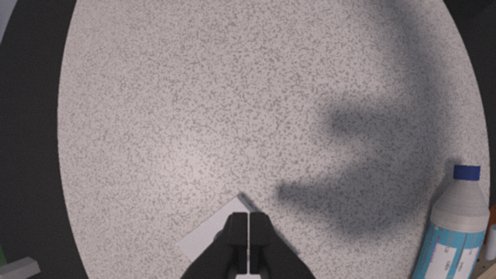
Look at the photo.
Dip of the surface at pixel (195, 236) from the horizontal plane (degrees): 0
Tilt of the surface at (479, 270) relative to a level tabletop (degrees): 89
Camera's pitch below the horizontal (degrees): 83
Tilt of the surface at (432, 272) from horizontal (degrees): 72
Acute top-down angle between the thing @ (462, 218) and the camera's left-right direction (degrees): 85
